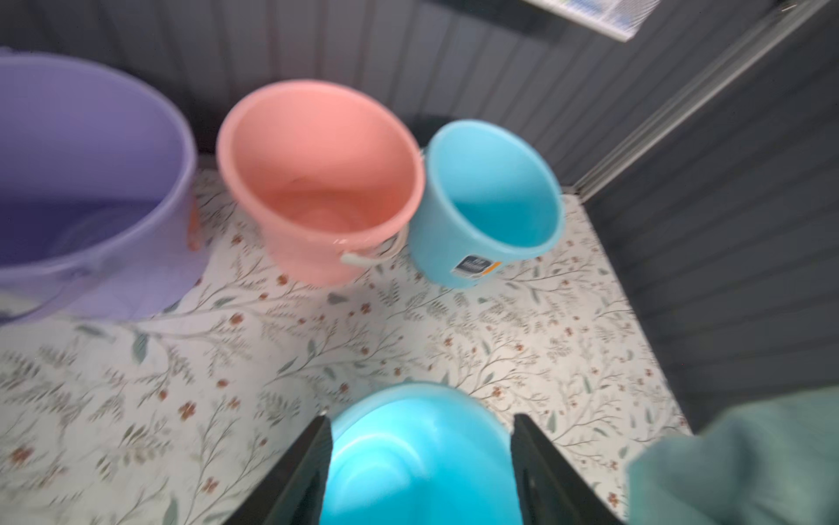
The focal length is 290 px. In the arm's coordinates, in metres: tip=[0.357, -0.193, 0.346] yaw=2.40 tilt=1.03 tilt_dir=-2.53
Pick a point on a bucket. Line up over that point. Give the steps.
Bucket: pixel (418, 463)
Where the gripper would land: (326, 440)
Error right in the picture ≈ 0.112 m
Error up in the picture ≈ -0.023 m
Picture right, in the arm's axes = (cos(yaw), sin(yaw)) = (cos(2.40), sin(2.40)) = (-0.737, 0.675)
Picture up, in the arm's axes = (-sin(yaw), cos(yaw)) = (-0.675, -0.737)
Move = error right * picture right + error up * picture up = 0.112 * (-0.737, 0.675) + (-0.023) * (-0.675, -0.737) = (-0.067, 0.093) m
New position = tip + move = (0.357, -0.193) + (-0.067, 0.093) = (0.290, -0.100) m
Distance to move = sqrt((-0.067)^2 + 0.093^2) = 0.115 m
Lined up before the move (within 0.02 m)? 0.115 >= 0.02, so no
